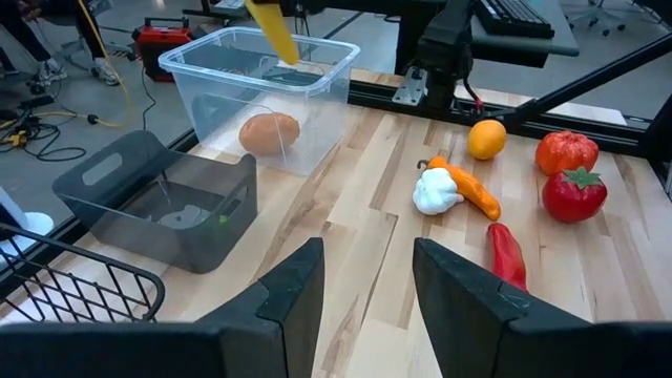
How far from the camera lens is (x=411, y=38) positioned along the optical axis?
88.7 cm

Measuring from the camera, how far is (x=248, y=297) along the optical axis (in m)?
0.067

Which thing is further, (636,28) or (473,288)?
(636,28)

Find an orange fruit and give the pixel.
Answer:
(486, 139)

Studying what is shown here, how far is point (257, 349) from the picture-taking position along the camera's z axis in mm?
47

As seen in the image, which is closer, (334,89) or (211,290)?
(211,290)

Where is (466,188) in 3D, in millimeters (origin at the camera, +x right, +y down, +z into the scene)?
(173, -5, 460)

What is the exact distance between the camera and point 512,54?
0.840 meters

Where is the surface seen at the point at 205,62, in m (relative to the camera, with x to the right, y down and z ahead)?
(-0.217, -0.210, 0.548)

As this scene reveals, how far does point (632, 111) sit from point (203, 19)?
13.447 feet

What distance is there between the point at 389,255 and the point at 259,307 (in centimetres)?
35.5

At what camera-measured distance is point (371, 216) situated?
17.84 inches

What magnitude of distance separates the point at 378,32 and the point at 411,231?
3.527 metres

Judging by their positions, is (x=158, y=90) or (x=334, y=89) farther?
(x=158, y=90)

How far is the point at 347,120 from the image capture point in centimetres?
64.5

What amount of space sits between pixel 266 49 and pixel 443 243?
0.434 m

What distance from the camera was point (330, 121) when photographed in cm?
51.8

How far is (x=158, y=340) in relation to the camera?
0.035m
